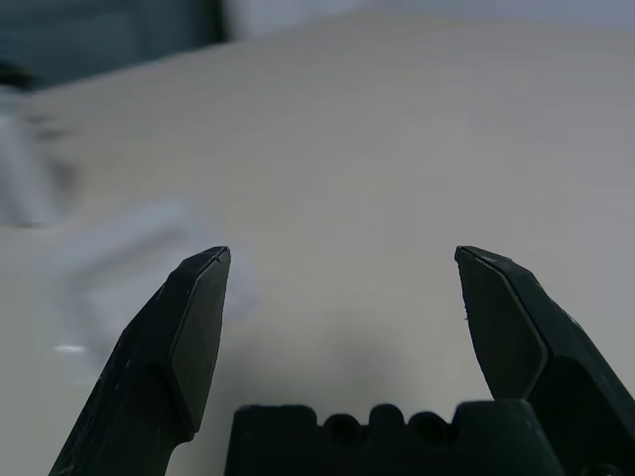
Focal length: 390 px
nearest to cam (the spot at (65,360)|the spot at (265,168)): spot at (65,360)
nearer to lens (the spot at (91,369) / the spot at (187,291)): spot at (187,291)
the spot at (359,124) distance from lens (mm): 472
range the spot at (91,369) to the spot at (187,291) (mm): 161
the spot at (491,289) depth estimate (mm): 102
